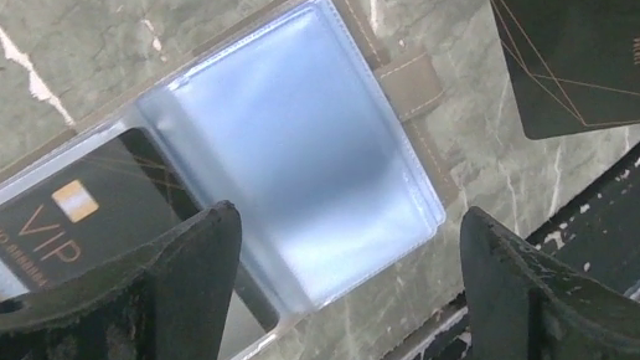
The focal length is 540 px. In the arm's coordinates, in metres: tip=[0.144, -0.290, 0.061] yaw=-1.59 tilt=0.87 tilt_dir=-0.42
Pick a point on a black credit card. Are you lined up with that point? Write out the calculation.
Black credit card: pixel (114, 200)
Spot straight below the gripper: (306, 190)
Error right in the picture ≈ -0.060 m
Error up in the picture ≈ 0.000 m
Picture right, in the arm's axes = (cos(yaw), sin(yaw)) = (cos(-1.59), sin(-1.59)) = (-0.019, -1.000)
Picture up, in the arm's axes = (-sin(yaw), cos(yaw)) = (1.000, -0.019)
Move = error right × picture right + error up × picture up = -0.060 × (-0.019, -1.000) + 0.000 × (1.000, -0.019) = (0.001, 0.060) m
Goal = tip + move = (0.144, -0.290) + (0.001, 0.060) = (0.145, -0.230) m
Length of the move = √(0.001² + 0.060²) = 0.060 m
Lined up (within 0.02 m)? 0.060 ≥ 0.02, so no
